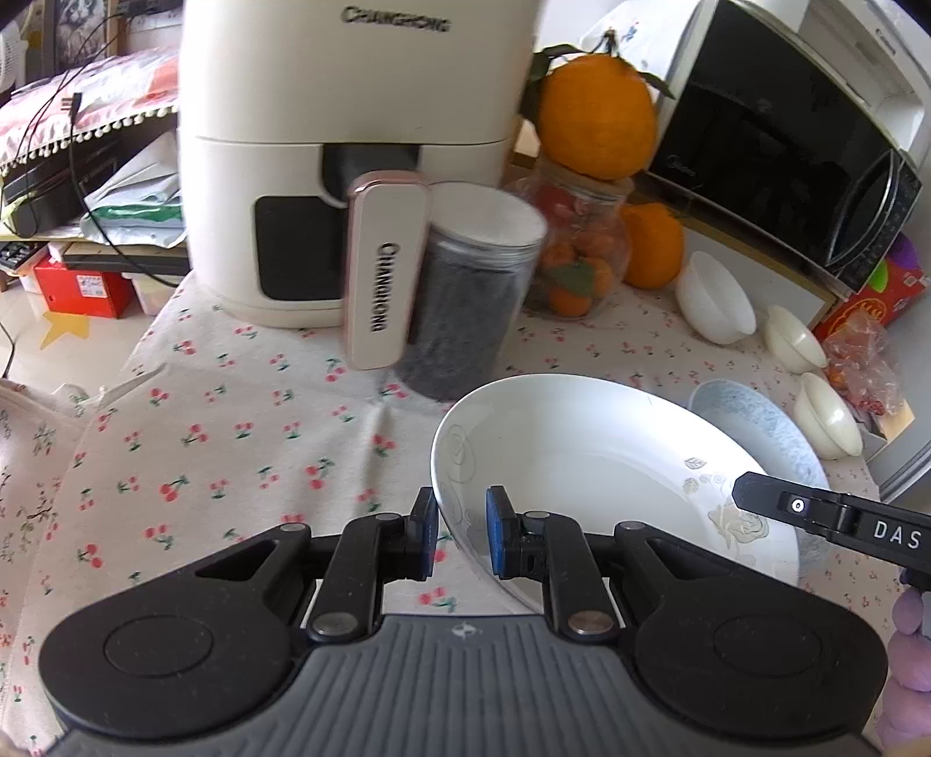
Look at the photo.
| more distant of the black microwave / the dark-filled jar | black microwave |
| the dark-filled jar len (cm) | 13.5 |
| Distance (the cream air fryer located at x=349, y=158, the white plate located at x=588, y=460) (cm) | 18.8 |
